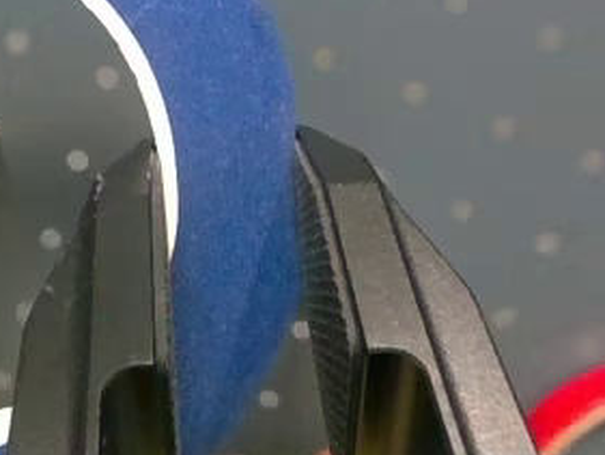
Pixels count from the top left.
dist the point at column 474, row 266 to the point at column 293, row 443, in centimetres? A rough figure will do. It's about 9 cm.
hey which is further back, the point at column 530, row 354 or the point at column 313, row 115 The point at column 530, row 354 is more distant.
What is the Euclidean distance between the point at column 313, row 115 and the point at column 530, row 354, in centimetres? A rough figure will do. Estimated: 11 cm.
